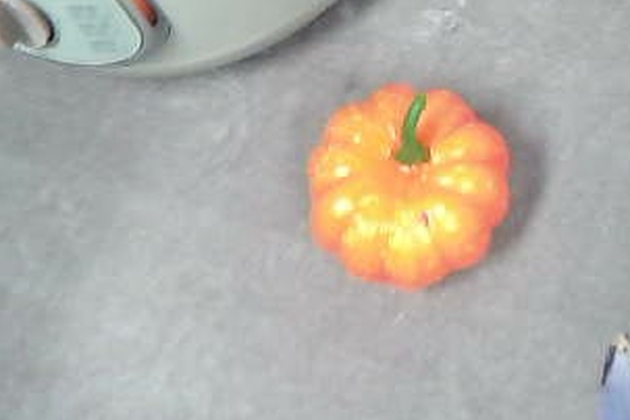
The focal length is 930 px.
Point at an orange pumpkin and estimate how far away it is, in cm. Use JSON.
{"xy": [408, 171], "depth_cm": 36.4}
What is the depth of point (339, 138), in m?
0.379
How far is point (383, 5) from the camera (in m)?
0.455
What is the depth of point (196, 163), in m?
0.446
